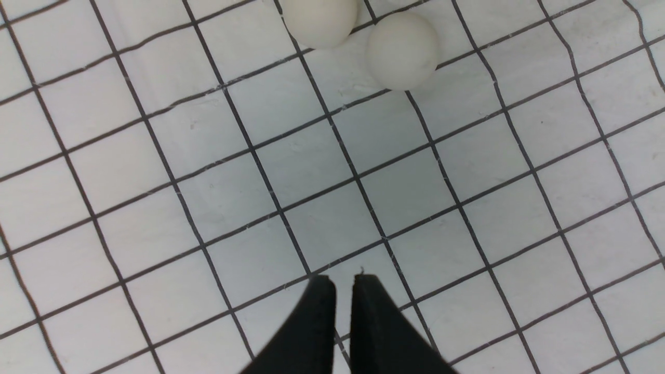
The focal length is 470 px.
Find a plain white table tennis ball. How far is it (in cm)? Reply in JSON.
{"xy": [402, 44], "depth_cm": 24.0}
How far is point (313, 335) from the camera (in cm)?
8.5
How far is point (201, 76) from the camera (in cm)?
26.4
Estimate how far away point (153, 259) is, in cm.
25.7
